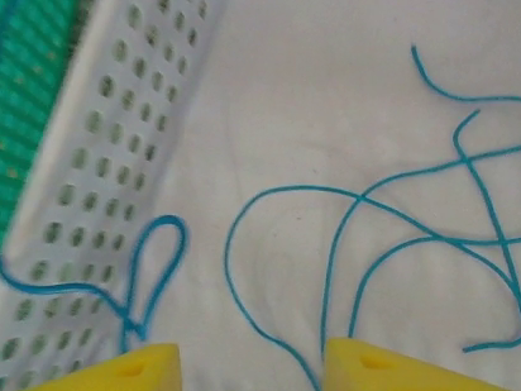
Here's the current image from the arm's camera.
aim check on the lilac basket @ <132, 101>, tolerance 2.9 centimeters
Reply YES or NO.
NO.
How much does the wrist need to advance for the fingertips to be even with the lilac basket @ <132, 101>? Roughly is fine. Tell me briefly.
Something like 13 centimeters.
